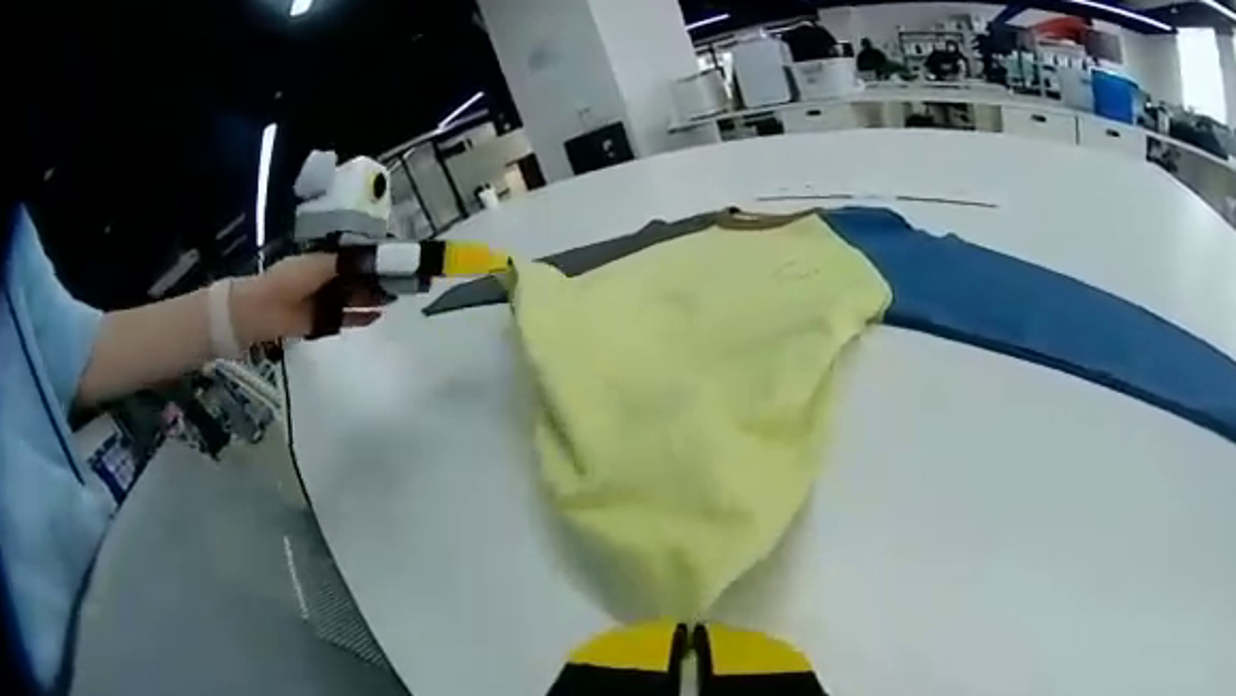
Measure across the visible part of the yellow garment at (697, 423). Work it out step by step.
Actual size ~ 14.3 cm
Opposite edges: (536, 449), (831, 402)
Size in the image = sqrt((831 - 536)**2 + (449 - 402)**2) = 299 px
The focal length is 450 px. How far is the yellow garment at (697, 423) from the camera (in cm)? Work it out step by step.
Distance from the camera = focal length * actual size / size in the image = 450 * 14.3 / 299 = 21.5 cm
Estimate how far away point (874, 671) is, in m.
0.112
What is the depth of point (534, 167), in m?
3.117
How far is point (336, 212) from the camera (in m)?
0.233
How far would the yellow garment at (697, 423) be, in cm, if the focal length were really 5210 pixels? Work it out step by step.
Distance from the camera = focal length * actual size / size in the image = 5210 * 14.3 / 299 = 249.2 cm
